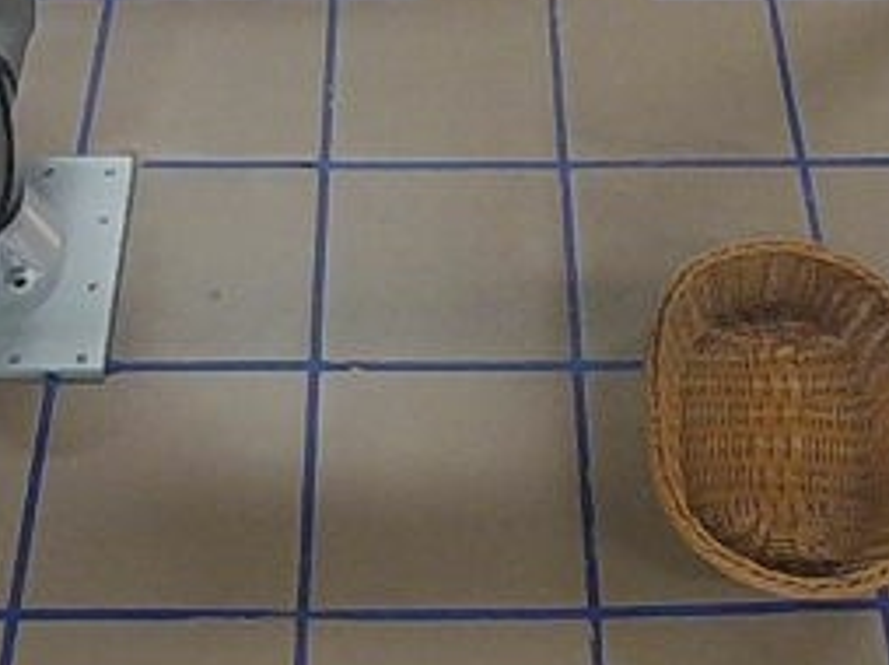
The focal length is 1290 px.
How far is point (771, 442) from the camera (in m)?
1.120
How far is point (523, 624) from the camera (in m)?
1.058
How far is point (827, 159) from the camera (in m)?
1.298
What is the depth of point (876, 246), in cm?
124.6
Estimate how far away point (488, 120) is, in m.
1.334
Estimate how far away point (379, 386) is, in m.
1.174
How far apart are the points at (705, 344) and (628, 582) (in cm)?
24.2
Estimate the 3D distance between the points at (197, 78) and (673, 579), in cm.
72.4
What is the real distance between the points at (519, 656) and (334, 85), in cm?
64.9
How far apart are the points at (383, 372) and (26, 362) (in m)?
0.326
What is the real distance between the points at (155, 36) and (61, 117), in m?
0.143
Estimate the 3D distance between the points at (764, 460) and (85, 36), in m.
0.849
